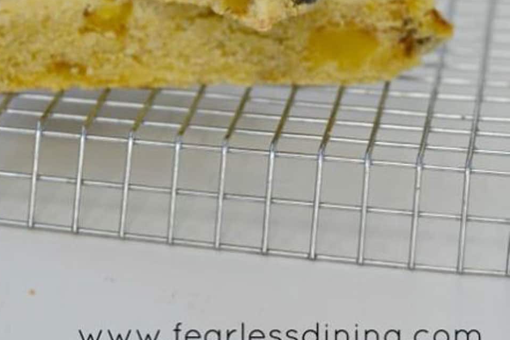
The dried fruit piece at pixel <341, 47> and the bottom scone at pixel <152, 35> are 1.5 inches apart.
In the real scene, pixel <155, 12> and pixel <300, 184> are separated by 1.9 inches, point to point.
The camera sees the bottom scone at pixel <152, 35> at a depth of 18.5 inches.
